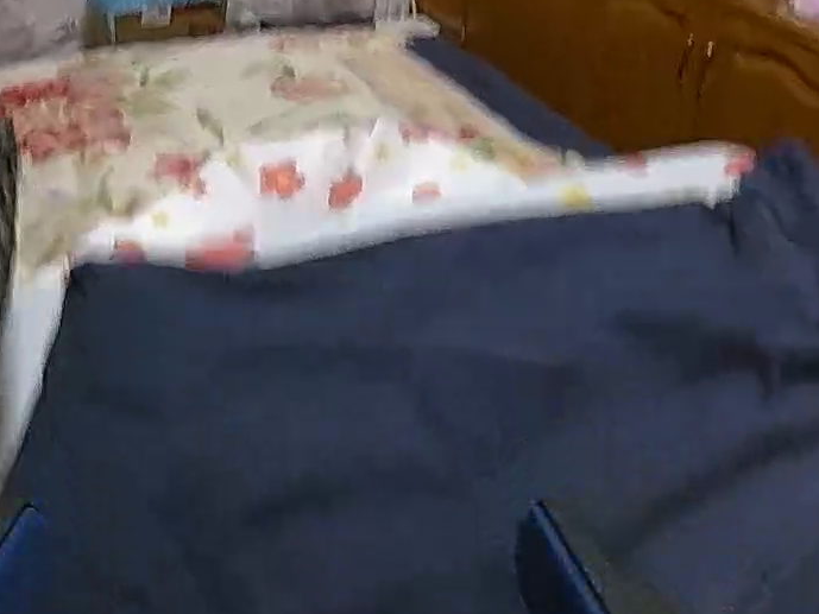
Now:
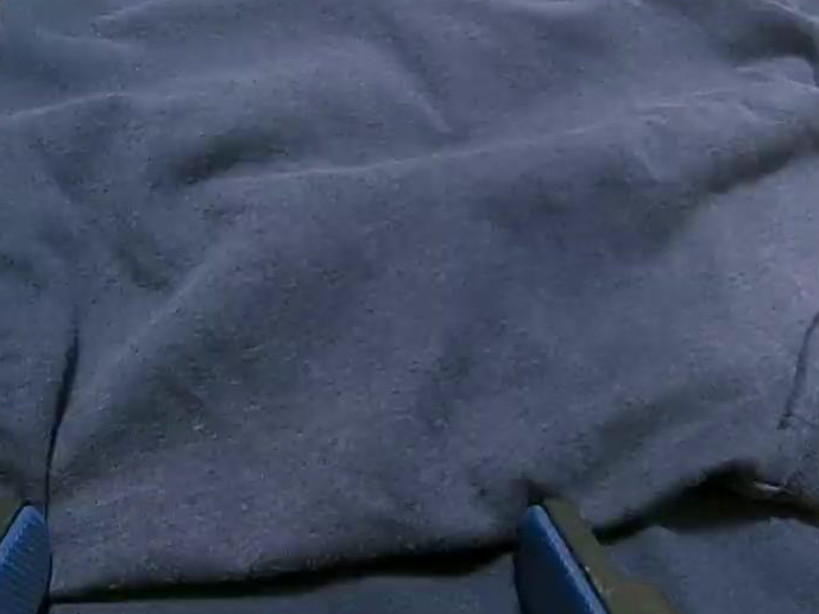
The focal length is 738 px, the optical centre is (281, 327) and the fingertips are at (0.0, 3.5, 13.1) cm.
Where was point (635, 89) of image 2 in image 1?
[611, 425]
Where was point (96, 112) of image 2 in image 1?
[173, 447]
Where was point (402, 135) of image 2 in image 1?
[420, 482]
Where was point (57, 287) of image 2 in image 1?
[157, 613]
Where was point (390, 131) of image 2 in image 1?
[411, 477]
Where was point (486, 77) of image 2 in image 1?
[490, 424]
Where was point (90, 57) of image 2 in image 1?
[162, 383]
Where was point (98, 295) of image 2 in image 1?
out of view
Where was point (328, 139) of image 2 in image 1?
[362, 487]
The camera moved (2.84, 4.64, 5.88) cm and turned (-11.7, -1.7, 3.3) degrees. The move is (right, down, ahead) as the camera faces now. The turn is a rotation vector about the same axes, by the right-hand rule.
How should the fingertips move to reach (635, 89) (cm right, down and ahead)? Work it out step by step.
In image 1: (611, 425)
Lens distortion: too large to triangulate
Depth by eye ~ 16.7 cm
Right of the camera ~ 9.1 cm
Down from the camera ~ -6.1 cm
Offset = (right, down, depth) - fingertips = (9.1, -6.1, 16.7) - (0.0, 3.5, 13.1) = (9.1, -9.6, 3.6) cm
Is that point where the fingertips would close? no
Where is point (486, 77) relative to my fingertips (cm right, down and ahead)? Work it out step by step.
In image 1: (490, 424)
Lens distortion: too large to triangulate
Depth by eye ~ 16.6 cm
Right of the camera ~ 5.0 cm
Down from the camera ~ -6.0 cm
Offset = (right, down, depth) - fingertips = (5.0, -6.0, 16.6) - (0.0, 3.5, 13.1) = (5.0, -9.5, 3.5) cm
Is that point where the fingertips would close? no
